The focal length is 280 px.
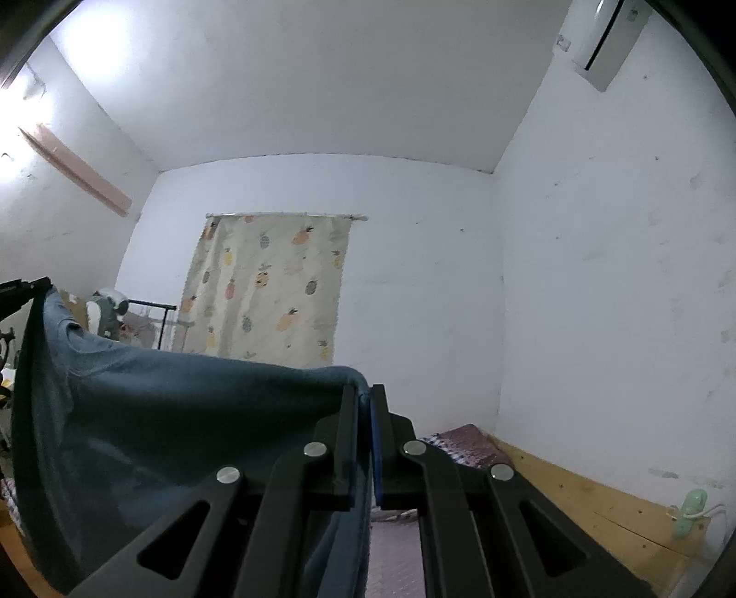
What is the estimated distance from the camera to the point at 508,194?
169.6cm

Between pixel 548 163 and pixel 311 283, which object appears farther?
pixel 311 283

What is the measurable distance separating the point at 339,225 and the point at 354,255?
0.830ft

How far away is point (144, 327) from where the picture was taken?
168.9 centimetres

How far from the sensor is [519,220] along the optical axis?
1.536 metres

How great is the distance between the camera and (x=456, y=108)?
141.5 cm

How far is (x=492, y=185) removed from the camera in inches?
76.46

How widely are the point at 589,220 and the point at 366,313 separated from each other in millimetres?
1334

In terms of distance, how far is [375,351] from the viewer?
1690 millimetres

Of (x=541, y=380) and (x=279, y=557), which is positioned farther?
(x=541, y=380)

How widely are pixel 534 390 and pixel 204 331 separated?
6.692ft

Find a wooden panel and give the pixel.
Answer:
(598, 501)

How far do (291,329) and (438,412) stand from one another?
1.031m

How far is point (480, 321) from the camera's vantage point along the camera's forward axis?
170.8cm

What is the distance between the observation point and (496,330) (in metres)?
1.695

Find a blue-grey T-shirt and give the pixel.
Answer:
(175,414)

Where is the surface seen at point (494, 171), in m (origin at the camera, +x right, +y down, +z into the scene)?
(1.078, -1.207, 1.917)

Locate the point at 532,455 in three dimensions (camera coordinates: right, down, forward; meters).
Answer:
(0.783, 0.625, 1.028)

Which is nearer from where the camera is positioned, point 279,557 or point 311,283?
point 279,557
